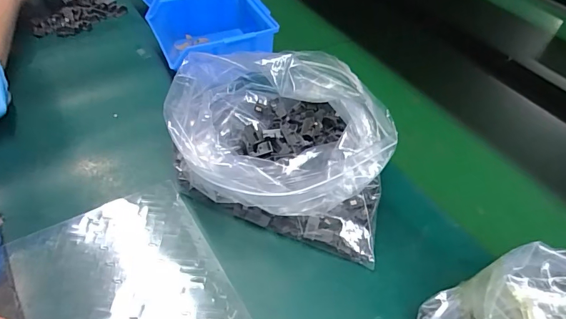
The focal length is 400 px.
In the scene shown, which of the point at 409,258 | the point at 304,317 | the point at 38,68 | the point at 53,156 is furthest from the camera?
the point at 38,68

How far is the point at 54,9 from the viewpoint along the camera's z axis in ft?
1.828

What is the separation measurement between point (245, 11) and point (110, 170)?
277 mm

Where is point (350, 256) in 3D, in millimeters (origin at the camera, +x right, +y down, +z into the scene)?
(57, 81, 341)

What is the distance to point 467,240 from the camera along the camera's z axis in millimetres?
366

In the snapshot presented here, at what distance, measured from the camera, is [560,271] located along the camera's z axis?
239 mm

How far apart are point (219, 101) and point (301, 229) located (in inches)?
6.06

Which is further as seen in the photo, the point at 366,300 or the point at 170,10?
the point at 170,10

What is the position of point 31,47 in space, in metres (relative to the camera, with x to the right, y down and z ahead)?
(-0.317, -0.141, 0.503)

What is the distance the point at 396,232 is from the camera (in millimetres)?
361

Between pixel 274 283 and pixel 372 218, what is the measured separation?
3.99 inches

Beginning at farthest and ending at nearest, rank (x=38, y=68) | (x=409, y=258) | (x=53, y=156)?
(x=38, y=68), (x=53, y=156), (x=409, y=258)

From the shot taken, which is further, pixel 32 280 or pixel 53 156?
pixel 53 156

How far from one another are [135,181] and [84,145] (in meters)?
0.077

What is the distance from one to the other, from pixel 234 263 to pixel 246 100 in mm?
159

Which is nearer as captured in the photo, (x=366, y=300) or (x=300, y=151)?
(x=366, y=300)

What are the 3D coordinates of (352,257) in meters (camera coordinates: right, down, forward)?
(0.058, 0.082, 0.341)

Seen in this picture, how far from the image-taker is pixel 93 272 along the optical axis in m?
0.324

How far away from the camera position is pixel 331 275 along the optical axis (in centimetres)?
33.2

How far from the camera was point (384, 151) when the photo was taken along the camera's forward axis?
12.27 inches

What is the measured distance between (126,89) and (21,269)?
234 millimetres

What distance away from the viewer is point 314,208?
0.321 metres

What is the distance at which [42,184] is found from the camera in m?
0.368
